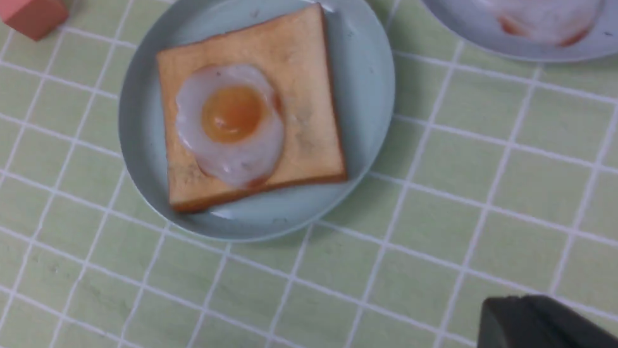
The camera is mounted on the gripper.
Between the surface at x=107, y=207 and the surface at x=365, y=162, how far is it? No need to be exact. Reply in plain English.
18 cm or so.
need distance the surface at x=520, y=64 to the surface at x=433, y=307
No need to be exact. Reply in plain English.
15 cm or so.
Say how far the plate near x=367, y=72 is from the surface at x=577, y=211. No need to be exact. Reply in plain English.
About 15 cm, straight-line.
